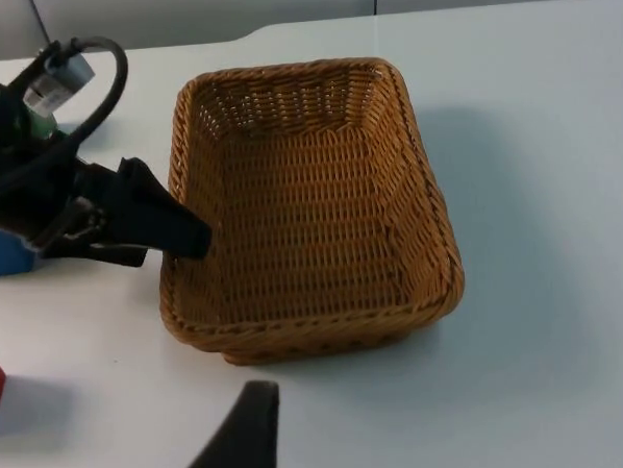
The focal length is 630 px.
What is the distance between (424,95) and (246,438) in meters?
0.60

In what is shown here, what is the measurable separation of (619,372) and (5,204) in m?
0.39

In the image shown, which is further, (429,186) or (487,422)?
(429,186)

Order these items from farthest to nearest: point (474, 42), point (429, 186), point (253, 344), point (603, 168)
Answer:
point (474, 42)
point (603, 168)
point (429, 186)
point (253, 344)

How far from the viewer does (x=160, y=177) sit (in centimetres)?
59.3

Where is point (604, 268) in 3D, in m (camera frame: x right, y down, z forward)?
(0.222, 0.026, 0.489)

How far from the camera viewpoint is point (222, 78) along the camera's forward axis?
0.57 meters

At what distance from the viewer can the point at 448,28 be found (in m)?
0.73

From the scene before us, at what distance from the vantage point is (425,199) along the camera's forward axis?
45.4cm

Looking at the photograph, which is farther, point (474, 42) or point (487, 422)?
point (474, 42)

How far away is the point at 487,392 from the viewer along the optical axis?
424 mm

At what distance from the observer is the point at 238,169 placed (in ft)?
1.92

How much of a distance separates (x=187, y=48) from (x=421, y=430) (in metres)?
0.52

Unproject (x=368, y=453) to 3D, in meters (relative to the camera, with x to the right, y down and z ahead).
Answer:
(0.036, 0.140, 0.400)

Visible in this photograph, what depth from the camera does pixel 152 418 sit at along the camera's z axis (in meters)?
0.43

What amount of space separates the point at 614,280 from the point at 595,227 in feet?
0.18

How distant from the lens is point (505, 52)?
691 mm

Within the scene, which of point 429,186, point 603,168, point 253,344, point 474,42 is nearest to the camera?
point 253,344

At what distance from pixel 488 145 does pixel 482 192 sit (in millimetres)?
63

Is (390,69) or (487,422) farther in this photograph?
(390,69)

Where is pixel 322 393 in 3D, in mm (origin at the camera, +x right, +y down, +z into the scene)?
(7, 109, 431)

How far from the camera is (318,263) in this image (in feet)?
1.65

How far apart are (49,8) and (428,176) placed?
557 mm
